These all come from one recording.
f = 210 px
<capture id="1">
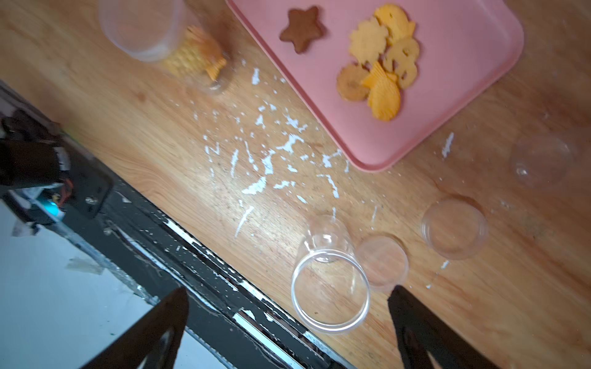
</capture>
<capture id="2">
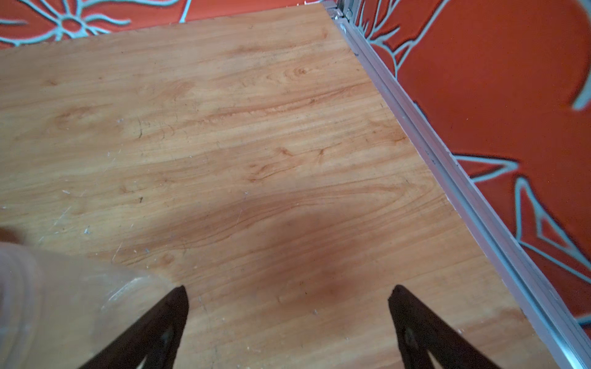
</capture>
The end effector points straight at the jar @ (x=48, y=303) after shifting 18.5 centimeters to the left and 6.2 centimeters down.
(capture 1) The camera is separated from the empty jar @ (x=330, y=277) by 28.4 centimeters.
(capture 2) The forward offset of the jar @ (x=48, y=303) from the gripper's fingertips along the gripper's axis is 3.8 centimeters.
